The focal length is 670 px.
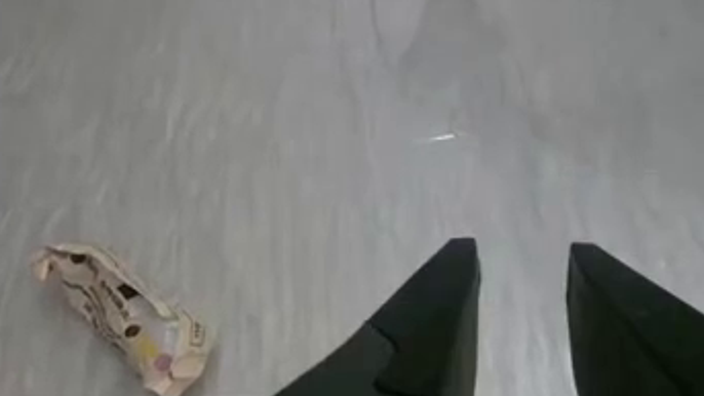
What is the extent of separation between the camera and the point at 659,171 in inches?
9.79

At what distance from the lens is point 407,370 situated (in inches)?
2.57

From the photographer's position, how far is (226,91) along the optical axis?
0.309 meters

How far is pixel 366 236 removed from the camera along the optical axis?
253 mm

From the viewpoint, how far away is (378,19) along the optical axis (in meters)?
0.325

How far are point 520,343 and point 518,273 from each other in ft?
0.085

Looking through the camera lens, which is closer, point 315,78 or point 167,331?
point 167,331

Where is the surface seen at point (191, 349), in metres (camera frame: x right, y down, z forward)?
(-0.049, 0.047, 0.225)

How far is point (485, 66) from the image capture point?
0.296 metres

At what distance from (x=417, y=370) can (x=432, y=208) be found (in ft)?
0.632

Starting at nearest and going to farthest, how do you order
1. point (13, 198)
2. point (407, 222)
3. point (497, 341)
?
point (497, 341)
point (407, 222)
point (13, 198)

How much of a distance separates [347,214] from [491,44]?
11.2cm

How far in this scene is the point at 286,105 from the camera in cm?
29.9

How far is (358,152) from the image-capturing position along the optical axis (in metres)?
0.277

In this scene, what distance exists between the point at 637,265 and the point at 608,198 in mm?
30

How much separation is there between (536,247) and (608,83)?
0.092 meters

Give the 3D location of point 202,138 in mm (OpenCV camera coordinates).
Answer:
(-62, -26, 294)

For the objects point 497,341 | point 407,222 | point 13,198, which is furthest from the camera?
point 13,198

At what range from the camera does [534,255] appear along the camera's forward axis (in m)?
0.237

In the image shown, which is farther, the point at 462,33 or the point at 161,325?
the point at 462,33

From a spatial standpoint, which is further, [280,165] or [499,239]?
[280,165]

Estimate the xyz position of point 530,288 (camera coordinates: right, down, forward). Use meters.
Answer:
(0.063, 0.032, 0.230)

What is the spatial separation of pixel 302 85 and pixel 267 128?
0.028 m
